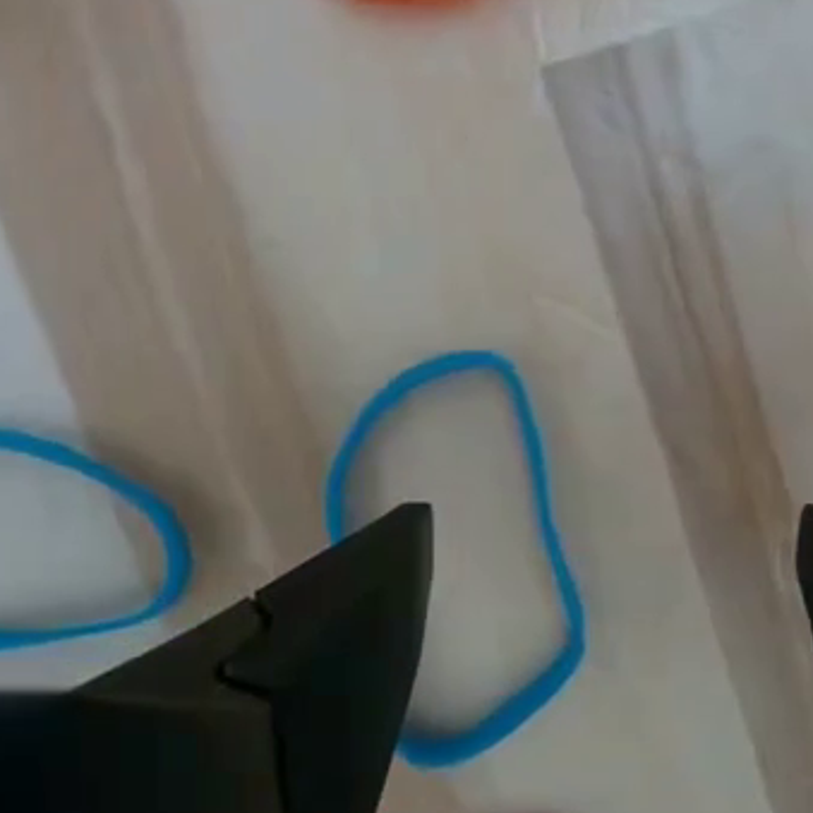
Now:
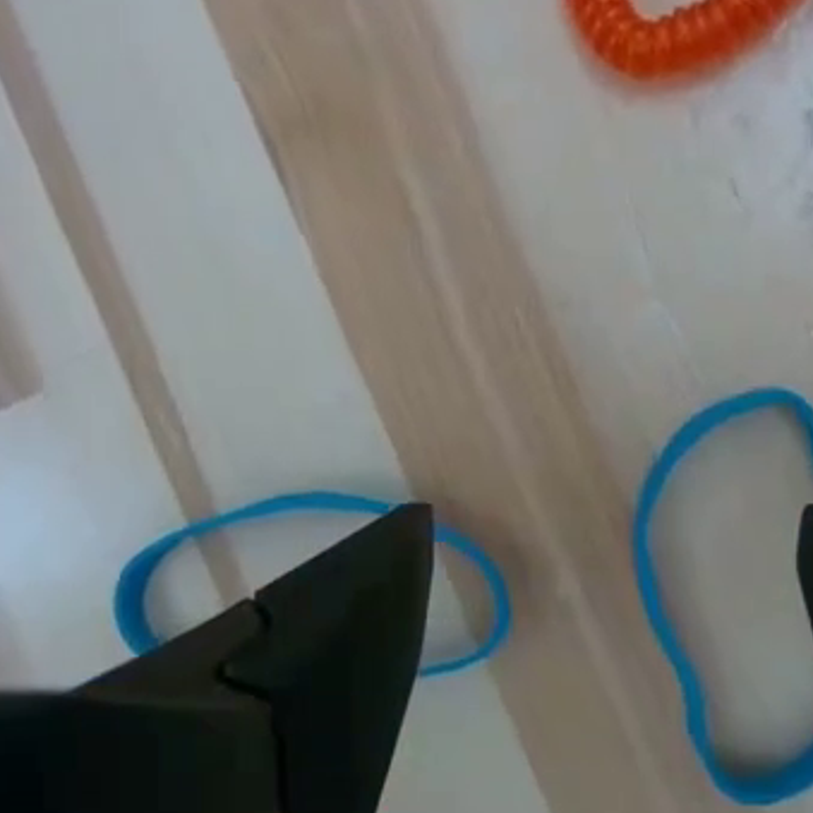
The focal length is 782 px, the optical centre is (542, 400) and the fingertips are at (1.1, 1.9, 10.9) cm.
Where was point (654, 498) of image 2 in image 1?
[354, 454]
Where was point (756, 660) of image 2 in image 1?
[446, 628]
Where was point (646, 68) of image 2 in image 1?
out of view
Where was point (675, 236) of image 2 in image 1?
[396, 180]
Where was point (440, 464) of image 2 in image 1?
[120, 405]
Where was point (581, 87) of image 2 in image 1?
out of view
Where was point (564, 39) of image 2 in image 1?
out of view
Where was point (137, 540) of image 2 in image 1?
out of view
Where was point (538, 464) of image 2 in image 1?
[232, 412]
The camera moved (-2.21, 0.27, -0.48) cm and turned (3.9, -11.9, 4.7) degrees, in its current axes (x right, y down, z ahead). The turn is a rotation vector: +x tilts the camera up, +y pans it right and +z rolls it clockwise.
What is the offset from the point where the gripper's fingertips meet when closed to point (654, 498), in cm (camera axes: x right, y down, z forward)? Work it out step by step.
In image 1: (354, 454)
Lens distortion: small
With the camera's turn undone = (354, 454) rotated by (-3.9, 11.9, -4.7) degrees = (526, 514)
Disparity in x = 526 - 654 = -128 px
Pixels from centre = 526 - 542 = -16 px
Depth = (focal length * move right - pixels from centre * move ahead) / disparity = (782 * (-2.21) - (-16) * (-0.48)) / (-128) = (-1728.22 - 7.68) / (-128) = -1735.9 / (-128) = 13.6 cm
Right of the camera = (x - centre x) * depth / focal length = (654 - 542) * 13.6 / 782 = 1.9 cm
Down from the camera = (y - centre y) * depth / focal length = (498 - 400) * 13.6 / 782 = 1.7 cm
From the fingertips = (right, down, depth) - fingertips = (1.9, 1.7, 13.6) - (1.1, 1.9, 10.9) = (0.8, -0.2, 2.7) cm
Between the fingers? no
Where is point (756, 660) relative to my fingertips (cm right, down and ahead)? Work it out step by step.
In image 1: (446, 628)
Lens distortion: small
With the camera's turn undone = (446, 628) rotated by (-3.9, 11.9, -4.7) degrees = (630, 687)
Disparity in x = 630 - 756 = -126 px
Pixels from centre = 630 - 542 = 88 px
Depth = (focal length * move right - pixels from centre * move ahead) / disparity = (782 * (-2.21) - 88 * (-0.48)) / (-126) = (-1728.22 - (-42.24)) / (-126) = -1685.98 / (-126) = 13.4 cm
Right of the camera = (x - centre x) * depth / focal length = (756 - 542) * 13.4 / 782 = 3.7 cm
Down from the camera = (y - centre y) * depth / focal length = (660 - 400) * 13.4 / 782 = 4.5 cm
From the fingertips = (right, down, depth) - fingertips = (3.7, 4.5, 13.4) - (1.1, 1.9, 10.9) = (2.6, 2.6, 2.5) cm
Between the fingers? no
